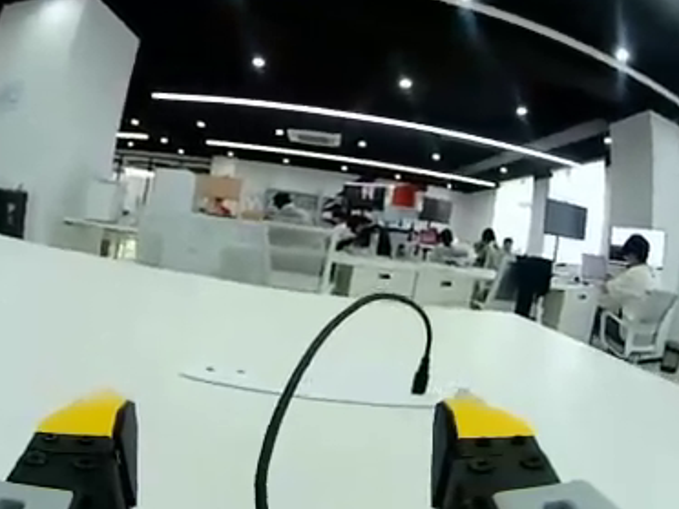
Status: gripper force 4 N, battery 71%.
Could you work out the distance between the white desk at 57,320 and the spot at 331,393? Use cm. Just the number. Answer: 38
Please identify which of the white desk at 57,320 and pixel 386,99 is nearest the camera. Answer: white desk at 57,320
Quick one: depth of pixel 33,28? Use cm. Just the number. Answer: 195
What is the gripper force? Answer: The gripper force is 4 N.
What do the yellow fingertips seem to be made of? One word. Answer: Rubber
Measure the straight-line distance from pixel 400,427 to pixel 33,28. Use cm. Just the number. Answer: 351
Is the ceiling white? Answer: No, the ceiling is black.
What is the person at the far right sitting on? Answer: The person at the far right is sitting on a white chair.
